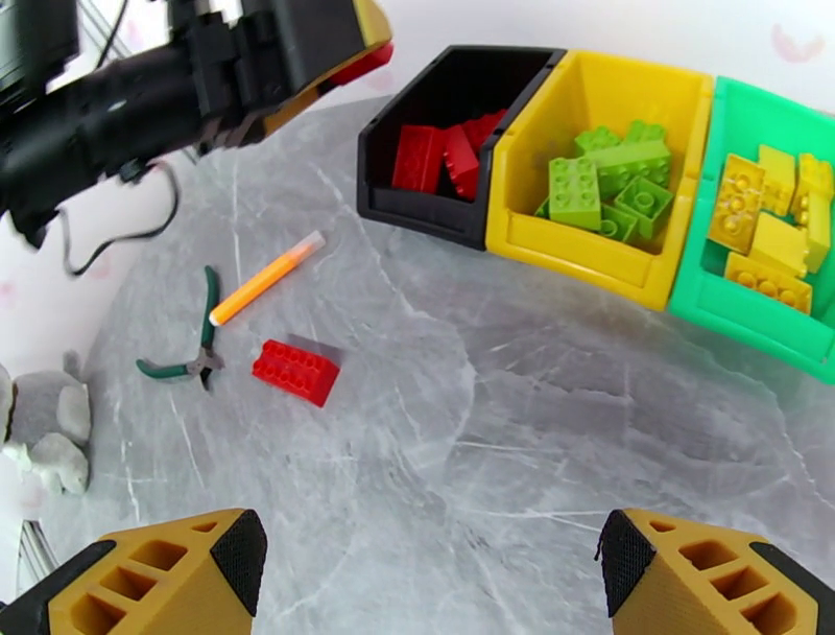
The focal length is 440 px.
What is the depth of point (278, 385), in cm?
30.1
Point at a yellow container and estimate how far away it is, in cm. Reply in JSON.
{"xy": [593, 89], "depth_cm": 29.9}
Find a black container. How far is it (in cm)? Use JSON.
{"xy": [471, 83], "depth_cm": 37.1}
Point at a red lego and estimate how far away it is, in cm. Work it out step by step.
Position in the image: (296, 371)
Edges: (286, 390), (304, 350)
Apparent span = √((304 - 286)² + (390 - 350)²) = 44 px
Real span ≈ 3.1 cm
Depth = focal length × real span / apparent span = 440 × 3.1 / 44 = 31.0 cm
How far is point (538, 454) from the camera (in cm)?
23.4
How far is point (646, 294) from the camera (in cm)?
22.0
